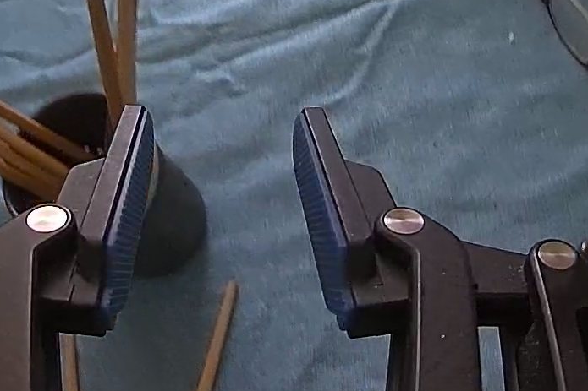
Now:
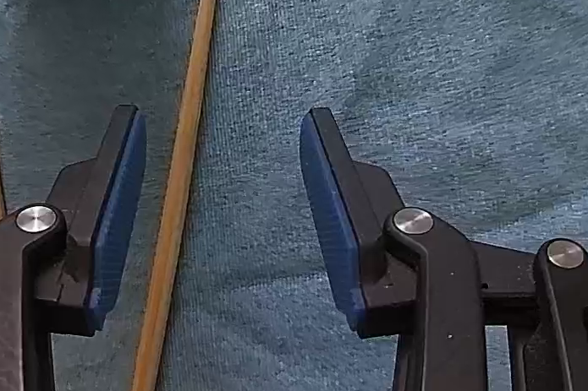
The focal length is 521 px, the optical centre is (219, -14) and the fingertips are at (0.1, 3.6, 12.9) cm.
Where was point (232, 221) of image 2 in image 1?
out of view
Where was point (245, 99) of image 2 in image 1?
[247, 357]
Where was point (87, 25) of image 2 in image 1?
[148, 300]
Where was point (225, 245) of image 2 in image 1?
out of view
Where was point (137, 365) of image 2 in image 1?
out of view
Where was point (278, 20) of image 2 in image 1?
[271, 314]
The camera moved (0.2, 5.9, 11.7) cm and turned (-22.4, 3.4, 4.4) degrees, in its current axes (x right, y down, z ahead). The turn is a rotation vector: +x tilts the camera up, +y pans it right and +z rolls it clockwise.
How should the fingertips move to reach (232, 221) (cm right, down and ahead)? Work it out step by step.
Match in image 1: out of view, so can't triangulate
Depth by eye ≈ 15.4 cm
Right of the camera ≈ 0.4 cm
Down from the camera ≈ 7.5 cm
From the fingertips = (right, down, depth) - fingertips = (0.4, 7.5, 15.4) - (0.1, 3.6, 12.9) = (0.3, 3.9, 2.5) cm
Between the fingers? no
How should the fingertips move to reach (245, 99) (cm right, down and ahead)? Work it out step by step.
Match in image 1: (247, 357)
Lens distortion: too large to triangulate
Depth by eye ≈ 16.8 cm
Right of the camera = (x - centre x) · depth / focal length = (245 - 219) · 16.8 / 521 = 0.8 cm
Down from the camera = (y - centre y) · depth / focal length = (99 - (-14)) · 16.8 / 521 = 3.6 cm
From the fingertips = (right, down, depth) - fingertips = (0.8, 3.6, 16.8) - (0.1, 3.6, 12.9) = (0.7, 0.0, 3.9) cm
Between the fingers? no
